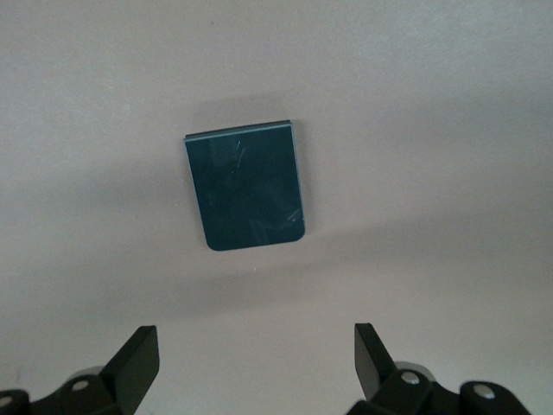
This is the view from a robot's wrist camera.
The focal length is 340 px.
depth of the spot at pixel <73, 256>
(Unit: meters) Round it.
Approximately 0.25 meters.
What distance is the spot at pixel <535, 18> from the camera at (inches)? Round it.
Approximately 8 inches.
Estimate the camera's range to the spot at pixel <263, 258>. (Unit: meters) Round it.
Approximately 0.25 meters.
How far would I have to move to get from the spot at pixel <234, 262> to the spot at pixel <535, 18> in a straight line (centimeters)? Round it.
Approximately 25 centimeters.
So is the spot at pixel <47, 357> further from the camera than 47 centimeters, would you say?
No.
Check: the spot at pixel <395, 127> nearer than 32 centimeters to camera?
Yes.
